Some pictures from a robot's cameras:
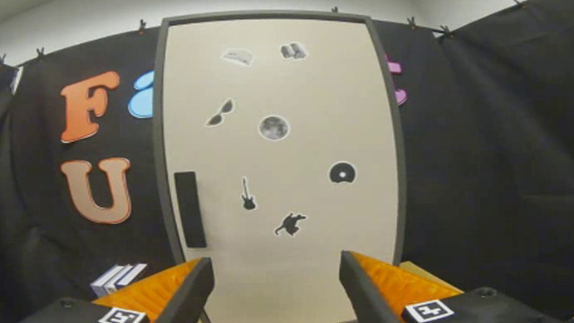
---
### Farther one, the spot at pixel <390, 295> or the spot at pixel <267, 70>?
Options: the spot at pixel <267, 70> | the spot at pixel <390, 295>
the spot at pixel <267, 70>

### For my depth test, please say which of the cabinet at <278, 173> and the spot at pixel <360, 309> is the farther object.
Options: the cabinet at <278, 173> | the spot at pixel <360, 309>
the cabinet at <278, 173>

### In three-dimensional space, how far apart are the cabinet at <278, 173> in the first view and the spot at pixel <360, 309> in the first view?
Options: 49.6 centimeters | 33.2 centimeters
33.2 centimeters

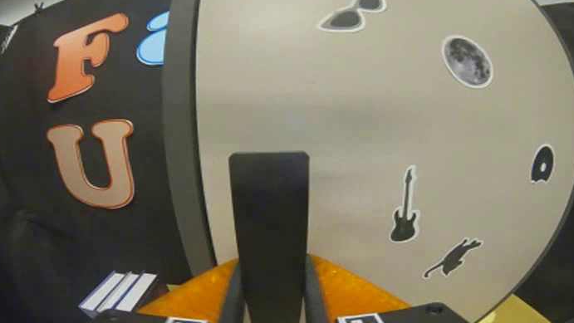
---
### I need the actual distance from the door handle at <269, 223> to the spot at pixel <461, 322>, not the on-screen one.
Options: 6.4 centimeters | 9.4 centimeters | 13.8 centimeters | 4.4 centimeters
9.4 centimeters

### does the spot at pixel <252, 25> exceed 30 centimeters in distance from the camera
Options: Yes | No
No

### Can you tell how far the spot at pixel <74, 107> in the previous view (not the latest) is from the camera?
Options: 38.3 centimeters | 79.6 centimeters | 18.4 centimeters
79.6 centimeters

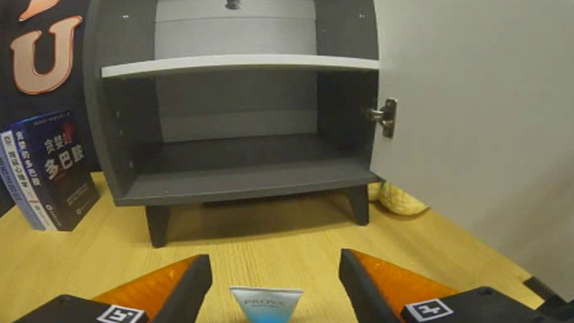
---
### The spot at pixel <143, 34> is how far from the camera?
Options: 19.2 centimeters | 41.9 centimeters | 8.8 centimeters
41.9 centimeters

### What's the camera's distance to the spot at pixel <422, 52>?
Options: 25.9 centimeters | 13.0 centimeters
25.9 centimeters

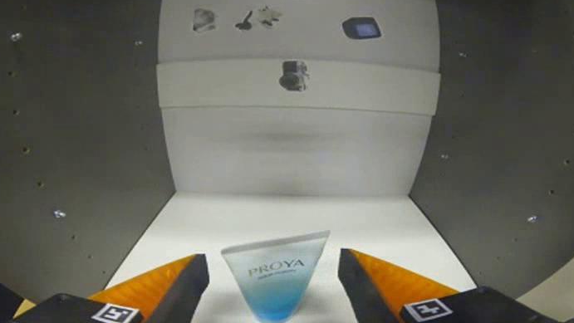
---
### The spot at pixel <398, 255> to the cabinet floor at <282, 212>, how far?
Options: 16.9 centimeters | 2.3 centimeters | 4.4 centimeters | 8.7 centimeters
16.9 centimeters

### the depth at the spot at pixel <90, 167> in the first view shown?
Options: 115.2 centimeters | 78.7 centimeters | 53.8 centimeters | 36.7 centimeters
78.7 centimeters

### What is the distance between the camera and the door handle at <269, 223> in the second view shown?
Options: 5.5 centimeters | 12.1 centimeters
12.1 centimeters

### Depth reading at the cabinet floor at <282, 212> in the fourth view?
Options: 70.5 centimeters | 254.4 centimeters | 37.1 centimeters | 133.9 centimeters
37.1 centimeters

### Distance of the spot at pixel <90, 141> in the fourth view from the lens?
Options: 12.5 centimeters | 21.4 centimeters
21.4 centimeters

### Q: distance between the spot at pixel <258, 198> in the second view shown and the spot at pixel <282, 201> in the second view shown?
1.1 centimeters

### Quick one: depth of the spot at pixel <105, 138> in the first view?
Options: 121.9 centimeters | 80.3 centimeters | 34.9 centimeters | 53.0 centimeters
80.3 centimeters

